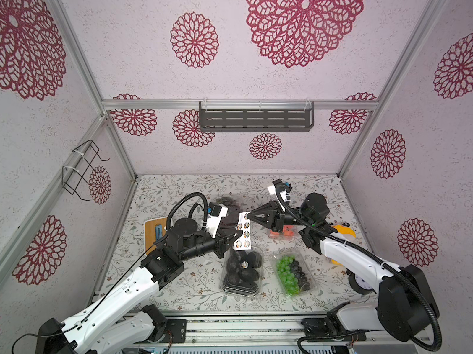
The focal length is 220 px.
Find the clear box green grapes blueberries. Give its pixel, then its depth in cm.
(295, 276), 83.2 cm
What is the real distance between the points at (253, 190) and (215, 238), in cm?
62.3
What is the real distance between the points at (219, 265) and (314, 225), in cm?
45.1
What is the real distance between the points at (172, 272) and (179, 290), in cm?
37.6
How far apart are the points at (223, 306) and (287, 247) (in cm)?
36.0
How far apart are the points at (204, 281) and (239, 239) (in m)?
0.307
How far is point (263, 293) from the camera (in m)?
0.834
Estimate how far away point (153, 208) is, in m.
1.097
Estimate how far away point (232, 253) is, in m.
0.876
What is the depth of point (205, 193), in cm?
115.8
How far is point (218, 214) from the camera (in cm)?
60.0
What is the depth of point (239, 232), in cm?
65.7
